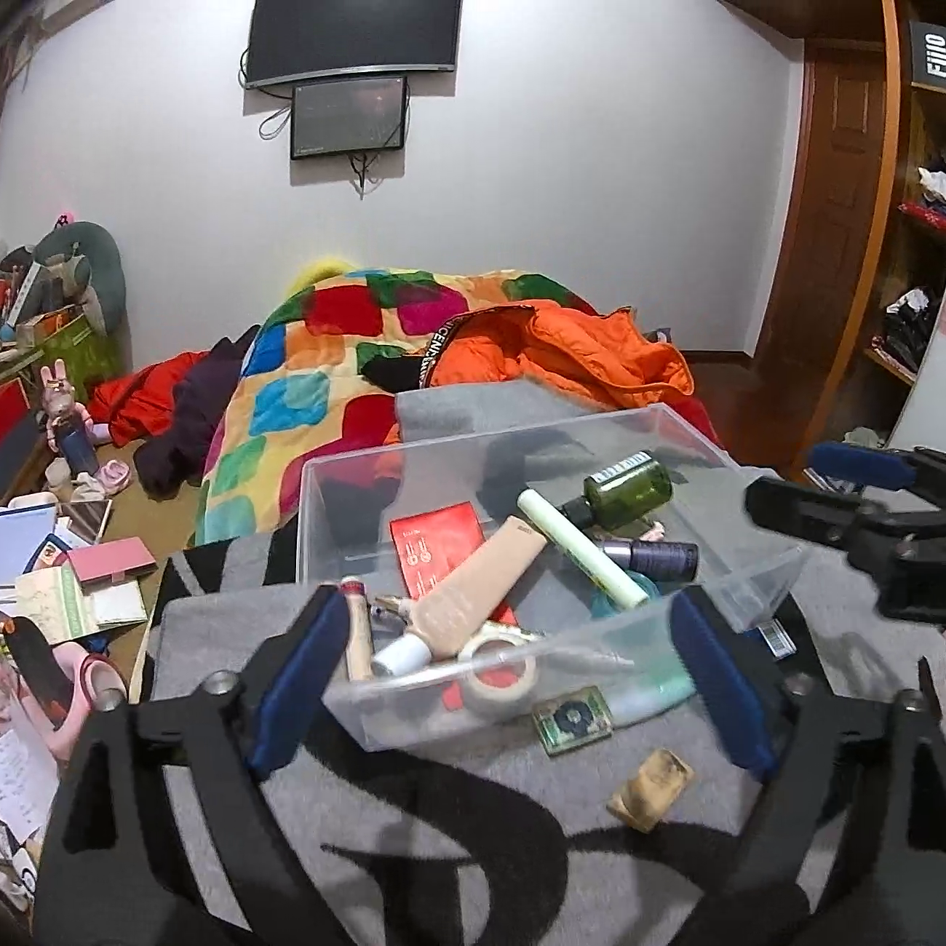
Input: Judging by the photo, is the green bottle near column 627, row 487 more to the left or more to the right than the beige tube near column 475, row 597?
Output: right
Input: If the tape roll near column 500, row 672 is the reference, is the purple bottle near column 656, row 559 closer to the camera or farther away?
Output: farther
Input: What is the camera-frame offset (left/right, up/down, forward/back) of the small patterned tin near column 574, row 721 relative to the pale green tube near column 581, row 548? Give it in centimeters. Round it. Use signs: + is right and down and forward.
Output: [-1, +7, -7]
